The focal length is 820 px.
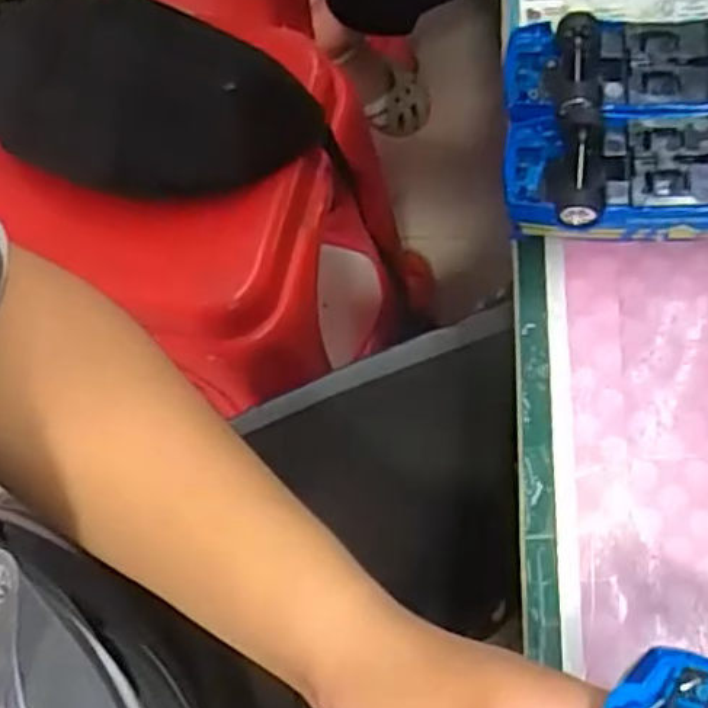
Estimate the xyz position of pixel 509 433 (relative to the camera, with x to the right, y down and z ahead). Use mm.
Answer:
(89, 46, 459)

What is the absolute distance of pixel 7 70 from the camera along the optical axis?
701 mm

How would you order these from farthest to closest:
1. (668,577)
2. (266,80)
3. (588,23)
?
1. (266,80)
2. (588,23)
3. (668,577)

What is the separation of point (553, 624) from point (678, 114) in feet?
0.78

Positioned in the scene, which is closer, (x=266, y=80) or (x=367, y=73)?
(x=266, y=80)

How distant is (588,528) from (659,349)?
3.63 inches

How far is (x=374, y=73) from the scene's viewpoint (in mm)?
1147

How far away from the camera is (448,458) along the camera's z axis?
1.533 feet

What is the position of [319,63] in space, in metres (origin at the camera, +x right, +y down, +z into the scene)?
(-0.027, -0.248, 0.741)

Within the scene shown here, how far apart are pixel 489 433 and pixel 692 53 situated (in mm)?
219

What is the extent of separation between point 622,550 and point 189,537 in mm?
178

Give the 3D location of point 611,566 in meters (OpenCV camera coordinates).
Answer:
(0.108, 0.089, 0.328)

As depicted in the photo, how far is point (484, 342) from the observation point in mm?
498

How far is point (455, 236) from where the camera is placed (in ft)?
4.51

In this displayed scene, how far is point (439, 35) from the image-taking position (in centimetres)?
143.6

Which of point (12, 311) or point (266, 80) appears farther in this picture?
point (266, 80)

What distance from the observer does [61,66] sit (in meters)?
0.68

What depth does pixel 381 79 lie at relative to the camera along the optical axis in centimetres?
115.3

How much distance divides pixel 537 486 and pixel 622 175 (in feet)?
0.48

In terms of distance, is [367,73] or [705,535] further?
[367,73]

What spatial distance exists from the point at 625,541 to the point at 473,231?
107.8cm

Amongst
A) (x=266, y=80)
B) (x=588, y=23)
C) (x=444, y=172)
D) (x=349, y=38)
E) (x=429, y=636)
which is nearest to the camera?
(x=429, y=636)

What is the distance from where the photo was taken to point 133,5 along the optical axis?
67.2 cm
